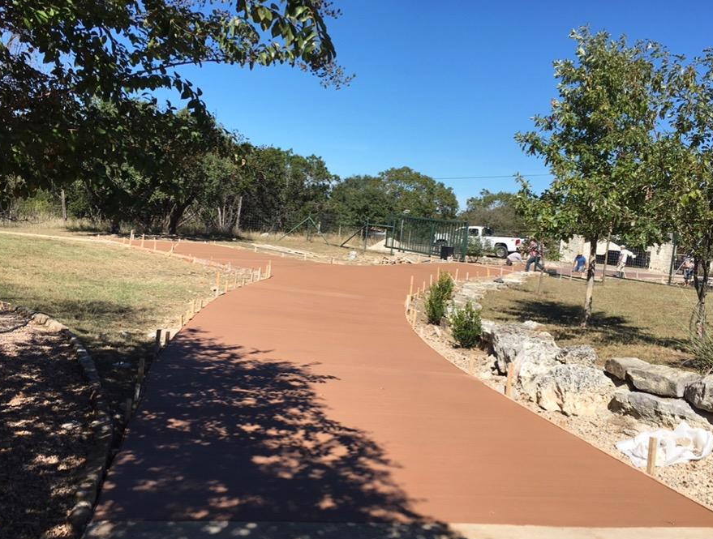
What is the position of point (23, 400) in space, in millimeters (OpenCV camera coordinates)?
(-3278, 1292, 5909)

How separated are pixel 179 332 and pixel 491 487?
6.38 m

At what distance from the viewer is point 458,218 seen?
248 feet

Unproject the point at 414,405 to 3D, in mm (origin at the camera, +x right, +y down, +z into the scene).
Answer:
(674, 1593, 6958)

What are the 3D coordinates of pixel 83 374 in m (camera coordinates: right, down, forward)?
(-3.15, 1.21, 6.91)

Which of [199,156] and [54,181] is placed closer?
[54,181]

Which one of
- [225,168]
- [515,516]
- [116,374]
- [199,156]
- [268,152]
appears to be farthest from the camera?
[268,152]

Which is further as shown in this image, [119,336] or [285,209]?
[285,209]

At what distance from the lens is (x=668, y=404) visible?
21.3ft

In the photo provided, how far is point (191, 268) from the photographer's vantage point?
19.3m

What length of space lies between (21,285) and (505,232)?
4972 centimetres

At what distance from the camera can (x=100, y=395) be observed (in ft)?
19.6

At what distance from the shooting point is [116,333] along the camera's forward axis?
30.8ft

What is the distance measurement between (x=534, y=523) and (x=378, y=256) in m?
28.4

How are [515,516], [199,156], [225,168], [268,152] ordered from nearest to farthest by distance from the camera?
1. [515,516]
2. [199,156]
3. [225,168]
4. [268,152]

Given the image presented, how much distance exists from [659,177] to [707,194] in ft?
2.81

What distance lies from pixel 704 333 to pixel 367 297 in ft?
31.7

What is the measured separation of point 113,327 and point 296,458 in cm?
596

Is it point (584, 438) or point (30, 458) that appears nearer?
point (30, 458)

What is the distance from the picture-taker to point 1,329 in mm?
8642

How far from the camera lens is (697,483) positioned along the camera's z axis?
5384 millimetres

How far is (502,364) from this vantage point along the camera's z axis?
29.6ft

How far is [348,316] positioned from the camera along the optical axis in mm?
13613
